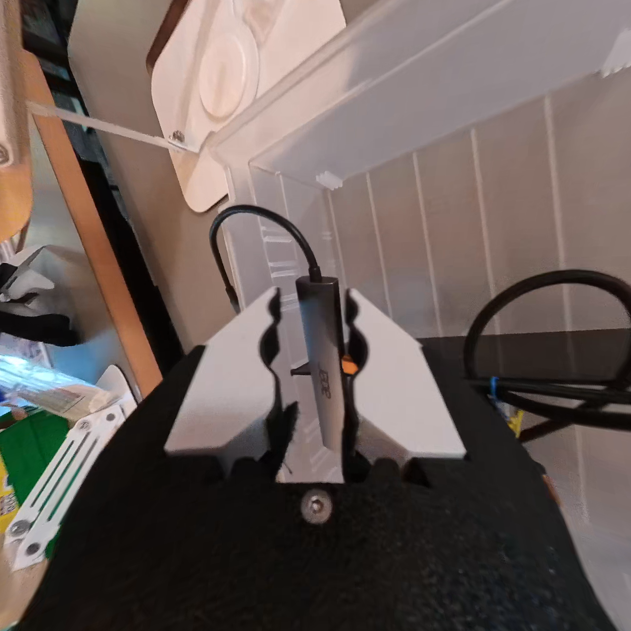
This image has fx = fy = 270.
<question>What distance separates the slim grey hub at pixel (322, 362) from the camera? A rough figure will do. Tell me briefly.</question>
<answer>Looks like 145 mm.</answer>
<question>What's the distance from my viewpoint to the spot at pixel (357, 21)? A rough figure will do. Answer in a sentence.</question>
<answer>It's 99 mm away.</answer>
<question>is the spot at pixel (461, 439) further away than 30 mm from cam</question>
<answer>yes</answer>
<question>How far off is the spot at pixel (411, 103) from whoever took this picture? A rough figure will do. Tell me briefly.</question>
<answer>Around 143 mm.</answer>
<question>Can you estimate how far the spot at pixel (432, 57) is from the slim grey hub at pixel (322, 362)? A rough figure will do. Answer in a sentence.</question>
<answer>I'd say 144 mm.</answer>
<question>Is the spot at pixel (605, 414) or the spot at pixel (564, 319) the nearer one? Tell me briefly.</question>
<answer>The spot at pixel (605, 414), by the look of it.</answer>
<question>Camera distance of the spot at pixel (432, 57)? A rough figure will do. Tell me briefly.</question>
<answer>116 mm from the camera.</answer>
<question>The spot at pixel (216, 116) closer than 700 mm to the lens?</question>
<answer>yes</answer>
